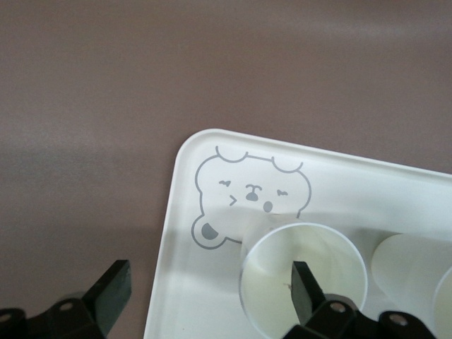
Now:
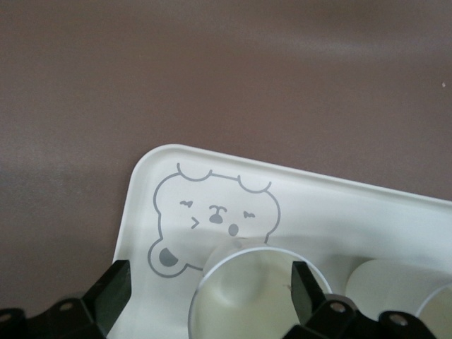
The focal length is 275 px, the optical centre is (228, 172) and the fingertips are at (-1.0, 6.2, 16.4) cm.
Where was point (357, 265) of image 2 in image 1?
[383, 238]
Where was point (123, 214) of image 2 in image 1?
[170, 194]
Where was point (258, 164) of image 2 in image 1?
[290, 146]
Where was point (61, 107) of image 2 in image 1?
[108, 96]
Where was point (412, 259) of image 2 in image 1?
[435, 233]
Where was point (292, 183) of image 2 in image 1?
[322, 164]
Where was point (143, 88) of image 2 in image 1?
[182, 76]
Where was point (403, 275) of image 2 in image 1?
[426, 248]
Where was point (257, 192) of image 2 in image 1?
[289, 172]
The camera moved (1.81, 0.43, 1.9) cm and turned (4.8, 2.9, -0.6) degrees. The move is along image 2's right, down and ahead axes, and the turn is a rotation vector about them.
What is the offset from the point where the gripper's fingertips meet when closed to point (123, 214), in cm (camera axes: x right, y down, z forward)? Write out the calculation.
Same point in image 1: (170, 194)
Lens distortion: small
With the camera's turn undone = (170, 194) rotated by (-4.8, -2.9, 0.6) degrees = (154, 217)
Disparity in x = 154 - 123 = 31 px
Pixels from centre = 154 - 228 = -74 px
Depth = (focal length · move right - pixels from centre · move ahead) / disparity = (275 · 1.81 - (-74) · 1.9) / 31 = (497.75 - (-140.6)) / 31 = 638.35 / 31 = 20.6 cm
Right of the camera = (x - centre x) · depth / focal length = (123 - 228) · 20.6 / 275 = -7.9 cm
Down from the camera = (y - centre y) · depth / focal length = (214 - 172) · 20.6 / 275 = 3.1 cm
Offset = (right, down, depth) - fingertips = (-7.9, 3.1, 20.6) - (-1.0, 6.2, 16.4) = (-6.9, -3.1, 4.2) cm
If I closed now, would that point be between the fingertips? no
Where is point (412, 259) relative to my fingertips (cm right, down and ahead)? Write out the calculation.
Same point in image 1: (435, 233)
Lens distortion: small
With the camera's turn undone = (435, 233) rotated by (-4.8, -2.9, 0.6) degrees = (417, 257)
Disparity in x = 417 - 412 = 5 px, too small to triangulate
Depth ≈ 23.8 cm
Right of the camera ≈ 16.2 cm
Down from the camera ≈ 7.6 cm
Offset = (right, down, depth) - fingertips = (16.2, 7.6, 23.8) - (-1.0, 6.2, 16.4) = (17.2, 1.4, 7.4) cm
If I closed now, would that point be between the fingertips? no
